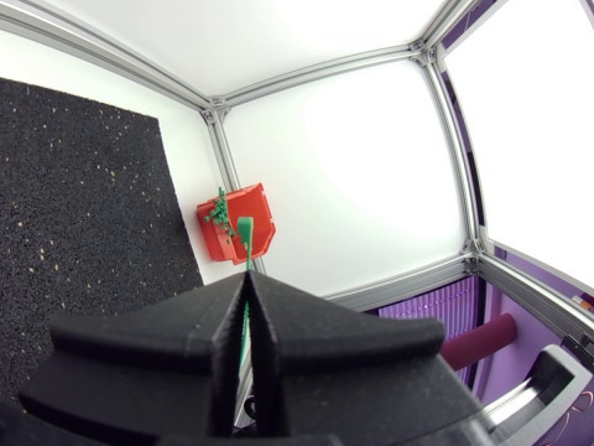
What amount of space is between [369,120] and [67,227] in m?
0.827

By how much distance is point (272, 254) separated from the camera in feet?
2.992

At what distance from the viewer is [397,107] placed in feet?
2.644

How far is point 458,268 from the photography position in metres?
0.858

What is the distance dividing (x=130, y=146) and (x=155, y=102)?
0.195 m

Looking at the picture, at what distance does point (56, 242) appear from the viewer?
0.202 meters

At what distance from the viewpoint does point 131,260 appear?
12.69 inches

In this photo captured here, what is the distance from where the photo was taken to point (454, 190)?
0.841 m

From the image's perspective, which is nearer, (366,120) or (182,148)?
(182,148)

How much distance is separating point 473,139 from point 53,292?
100.2 cm

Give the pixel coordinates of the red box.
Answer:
(232, 229)

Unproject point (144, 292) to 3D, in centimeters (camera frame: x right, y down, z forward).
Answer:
(-20.2, 9.9, 33.1)

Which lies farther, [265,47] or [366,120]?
[366,120]

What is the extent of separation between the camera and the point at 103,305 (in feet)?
0.818

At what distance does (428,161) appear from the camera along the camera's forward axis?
831 mm

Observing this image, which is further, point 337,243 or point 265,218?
point 337,243

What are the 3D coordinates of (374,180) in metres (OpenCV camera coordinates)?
(0.246, -0.129, 0.854)

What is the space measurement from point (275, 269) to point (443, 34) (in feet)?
2.985
